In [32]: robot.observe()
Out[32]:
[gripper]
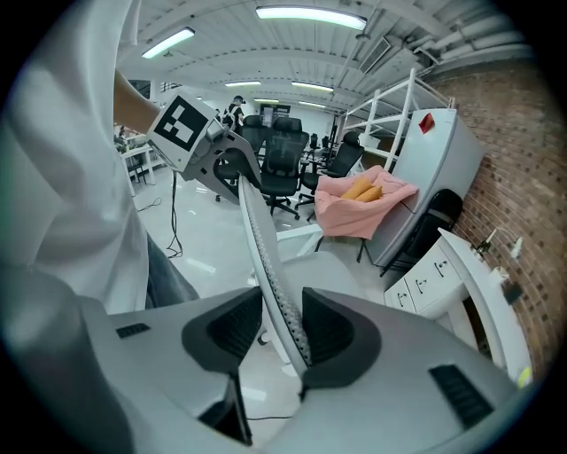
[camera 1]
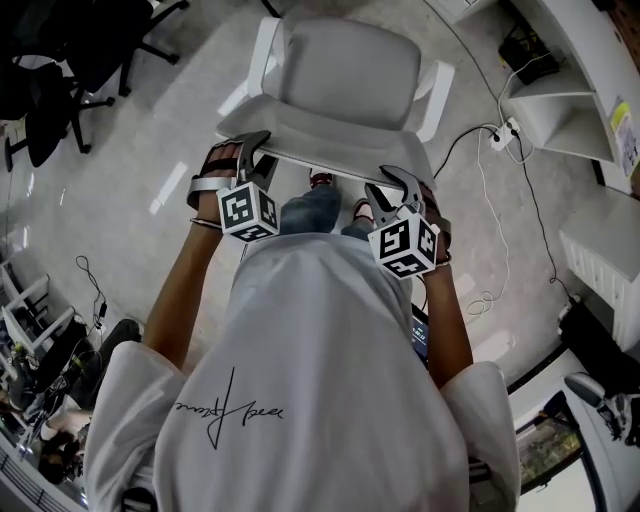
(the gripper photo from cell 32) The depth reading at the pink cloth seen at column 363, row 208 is 3 feet.
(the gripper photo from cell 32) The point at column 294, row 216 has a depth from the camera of 6 feet.
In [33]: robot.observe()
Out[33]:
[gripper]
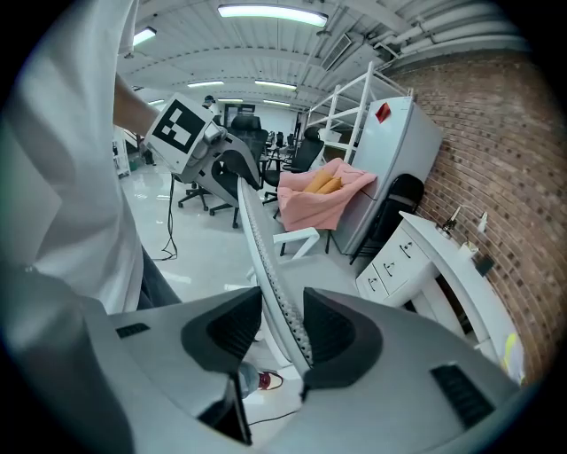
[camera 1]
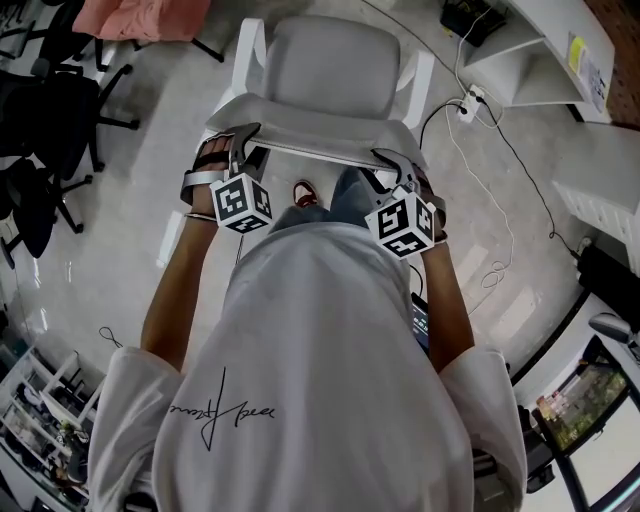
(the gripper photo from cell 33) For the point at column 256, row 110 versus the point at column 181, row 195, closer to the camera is the point at column 181, row 195.
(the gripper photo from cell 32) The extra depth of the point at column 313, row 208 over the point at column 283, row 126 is 2 feet.
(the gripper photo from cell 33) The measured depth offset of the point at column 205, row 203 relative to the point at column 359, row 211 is 2 feet.
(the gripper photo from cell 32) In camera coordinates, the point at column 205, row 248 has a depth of 4 feet.
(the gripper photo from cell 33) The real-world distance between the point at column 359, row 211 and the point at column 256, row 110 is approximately 18 feet.
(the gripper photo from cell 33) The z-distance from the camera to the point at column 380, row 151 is 3 feet.
